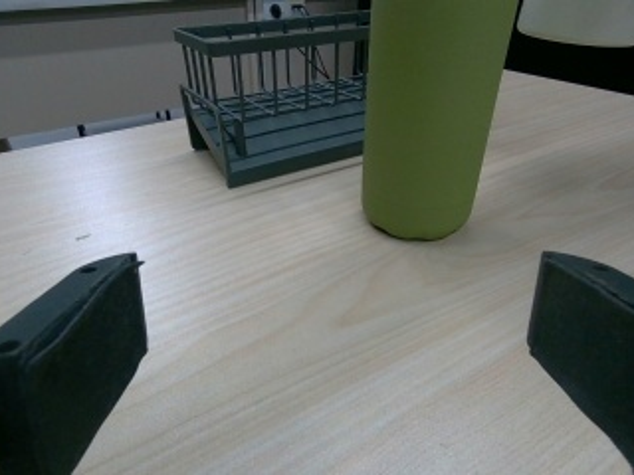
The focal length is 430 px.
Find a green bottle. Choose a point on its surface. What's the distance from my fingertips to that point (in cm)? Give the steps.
Where the fingertips would meet: pixel (339, 266), depth ≈ 11.4 cm
Green bottle: pixel (438, 38), depth ≈ 19.6 cm
Forward = object depth - fingertip depth = 19.6 - 11.4 = 8.2 cm
Right of the fingertips ≈ 5.3 cm
Down from the fingertips ≈ -9.9 cm
Total distance = √(forward² + right² + down²) = √(8.2² + 5.3² + (-9.9)²) = 13.9 cm
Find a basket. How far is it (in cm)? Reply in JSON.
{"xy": [258, 123], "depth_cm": 37.2}
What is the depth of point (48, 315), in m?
0.066
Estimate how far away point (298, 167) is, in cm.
35.1
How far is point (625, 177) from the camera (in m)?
0.332
